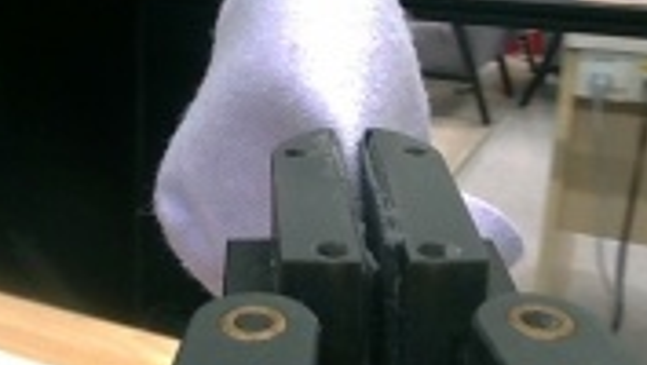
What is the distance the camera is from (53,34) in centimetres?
140.8

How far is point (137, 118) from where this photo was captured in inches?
56.03

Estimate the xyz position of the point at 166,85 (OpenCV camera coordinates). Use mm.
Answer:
(-286, -177, 1430)

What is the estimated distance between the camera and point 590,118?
1422mm

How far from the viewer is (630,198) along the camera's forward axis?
143.4 cm

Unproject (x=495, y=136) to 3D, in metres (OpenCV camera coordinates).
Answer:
(0.677, -0.184, 3.184)

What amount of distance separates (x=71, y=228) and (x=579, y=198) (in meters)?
0.964

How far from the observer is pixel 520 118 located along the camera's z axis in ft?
11.251

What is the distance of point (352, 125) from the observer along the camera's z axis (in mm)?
117

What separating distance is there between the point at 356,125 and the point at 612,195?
141.9 cm

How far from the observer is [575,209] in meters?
1.476

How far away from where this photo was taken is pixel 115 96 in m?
1.414

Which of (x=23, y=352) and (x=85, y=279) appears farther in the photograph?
(x=85, y=279)

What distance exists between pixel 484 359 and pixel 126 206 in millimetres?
1465

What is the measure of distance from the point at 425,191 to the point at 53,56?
1.445 m

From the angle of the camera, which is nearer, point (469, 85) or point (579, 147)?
point (579, 147)

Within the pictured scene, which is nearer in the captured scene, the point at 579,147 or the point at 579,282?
the point at 579,147

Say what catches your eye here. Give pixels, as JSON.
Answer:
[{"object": "lilac sock", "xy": [301, 52]}]
